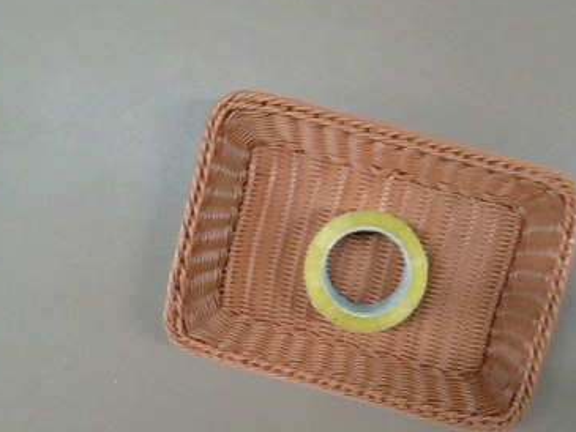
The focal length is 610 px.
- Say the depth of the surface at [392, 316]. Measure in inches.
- The surface at [392, 316] sits about 21.8 inches away.
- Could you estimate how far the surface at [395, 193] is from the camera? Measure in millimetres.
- I'd estimate 600 millimetres.
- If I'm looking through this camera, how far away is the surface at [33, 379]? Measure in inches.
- I'd estimate 25.6 inches.
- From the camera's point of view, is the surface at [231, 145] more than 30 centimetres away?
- Yep.
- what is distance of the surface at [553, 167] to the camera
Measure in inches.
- The depth is 23.0 inches.
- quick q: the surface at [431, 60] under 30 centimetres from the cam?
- Nope.
